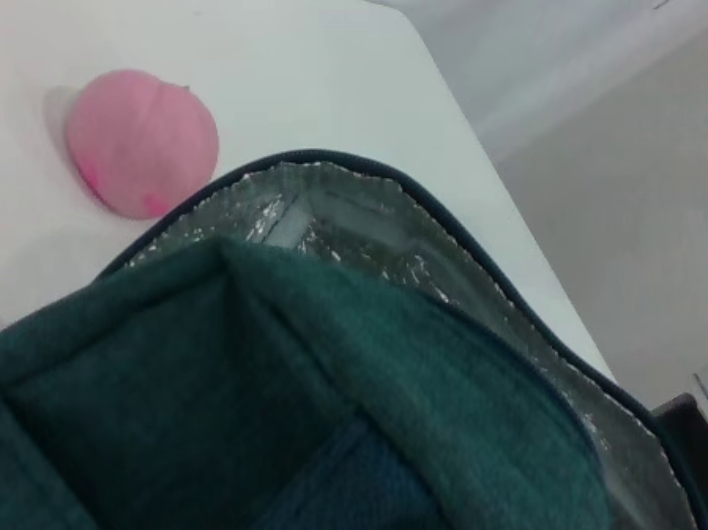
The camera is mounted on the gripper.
how far behind the spot at pixel column 126, row 95, depth-wise, is the spot at pixel column 339, row 128? Reply in plain English. Answer: The spot at pixel column 339, row 128 is farther by 23.9cm.
distance camera the spot at pixel column 87, row 279
Reply in plain English. Answer: Close to 38.1cm.
Tell me the distance between the camera and the spot at pixel column 535, row 62. Reply in plain English. Answer: Estimated at 117.3cm.
From where this photo was taken, how far away is the spot at pixel column 669, row 218? Reply in plain English. Answer: 151.9cm from the camera.
